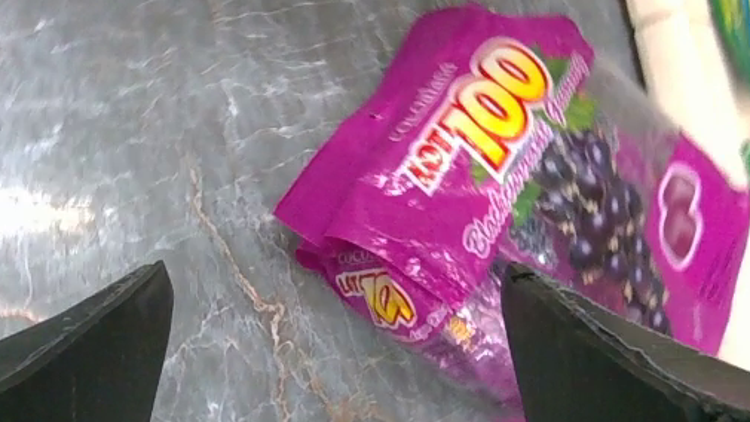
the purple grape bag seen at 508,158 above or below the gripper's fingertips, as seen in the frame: above
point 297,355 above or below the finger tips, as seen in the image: below
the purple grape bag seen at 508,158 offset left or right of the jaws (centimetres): right by 5.8
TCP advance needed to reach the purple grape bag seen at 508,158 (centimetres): 6.7
